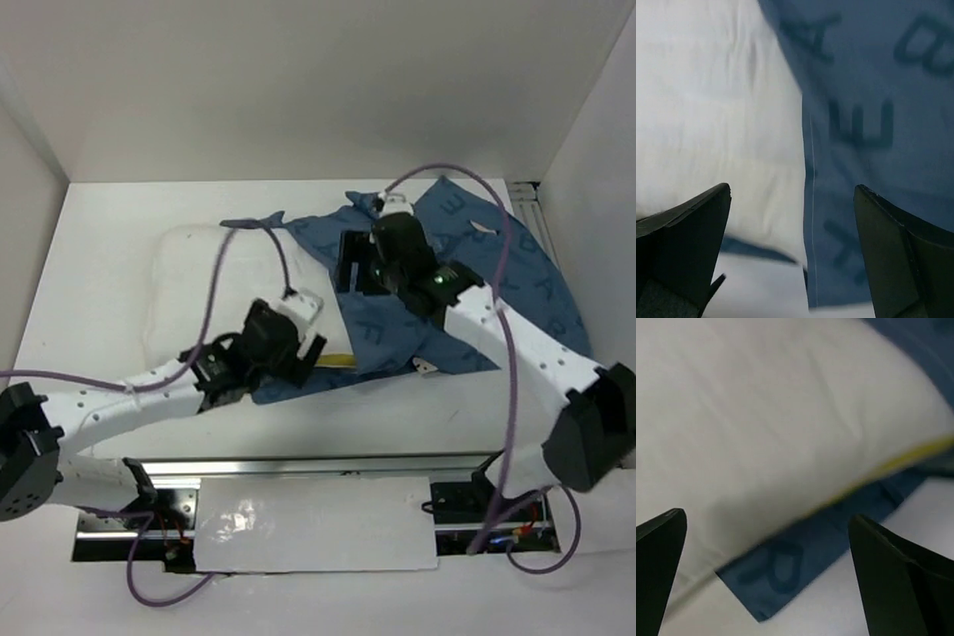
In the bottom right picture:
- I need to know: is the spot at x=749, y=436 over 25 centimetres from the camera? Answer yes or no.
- no
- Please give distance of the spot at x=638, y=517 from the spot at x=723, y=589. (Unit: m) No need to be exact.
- 0.11 metres
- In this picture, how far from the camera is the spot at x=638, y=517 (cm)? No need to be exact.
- 19 centimetres
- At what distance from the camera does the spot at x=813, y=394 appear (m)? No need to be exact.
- 0.19 metres
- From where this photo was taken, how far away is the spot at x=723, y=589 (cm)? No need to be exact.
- 26 centimetres
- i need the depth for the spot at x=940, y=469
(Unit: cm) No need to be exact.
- 25 centimetres
